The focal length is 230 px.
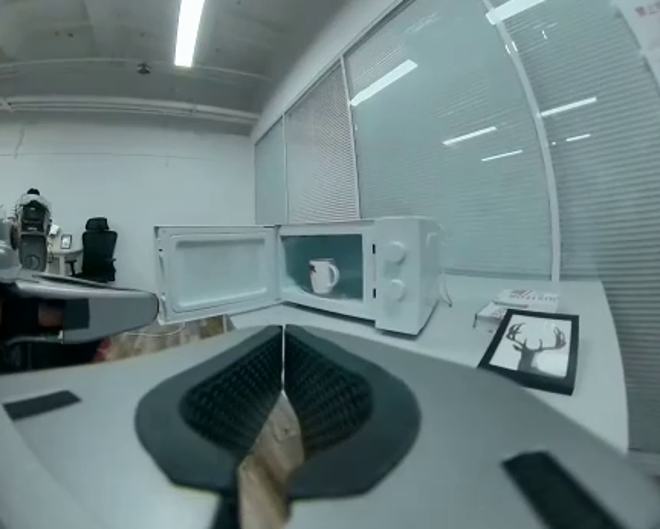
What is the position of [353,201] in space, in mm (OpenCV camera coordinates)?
(174, -435, 1582)

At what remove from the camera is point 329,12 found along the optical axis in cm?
134.5

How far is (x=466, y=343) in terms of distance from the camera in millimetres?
446

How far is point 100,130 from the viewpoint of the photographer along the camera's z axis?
1.880m

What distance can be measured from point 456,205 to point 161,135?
12.042 feet

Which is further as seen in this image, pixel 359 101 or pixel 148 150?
pixel 148 150

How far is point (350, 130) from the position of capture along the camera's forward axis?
1499mm

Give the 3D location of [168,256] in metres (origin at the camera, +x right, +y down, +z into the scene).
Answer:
(-0.376, -0.005, 0.464)

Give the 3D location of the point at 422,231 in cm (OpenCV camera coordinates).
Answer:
(19.1, -6.2, 47.0)

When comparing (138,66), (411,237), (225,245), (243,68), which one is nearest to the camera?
(411,237)

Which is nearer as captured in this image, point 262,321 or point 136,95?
point 262,321

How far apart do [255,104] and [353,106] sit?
2.335 metres

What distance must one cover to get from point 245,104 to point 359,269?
3.544 m

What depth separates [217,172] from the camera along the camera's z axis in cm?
294.7

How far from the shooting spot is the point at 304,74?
179.1 cm

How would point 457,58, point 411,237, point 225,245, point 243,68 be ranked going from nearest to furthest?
point 411,237
point 225,245
point 457,58
point 243,68

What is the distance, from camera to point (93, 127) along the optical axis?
5.949ft

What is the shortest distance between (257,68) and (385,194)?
10.173 feet

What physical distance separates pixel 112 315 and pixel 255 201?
3.363 metres

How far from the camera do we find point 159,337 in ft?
5.810

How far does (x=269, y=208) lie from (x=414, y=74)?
2.218 meters

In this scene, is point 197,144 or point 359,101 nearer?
point 359,101

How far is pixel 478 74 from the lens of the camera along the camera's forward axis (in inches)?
30.39
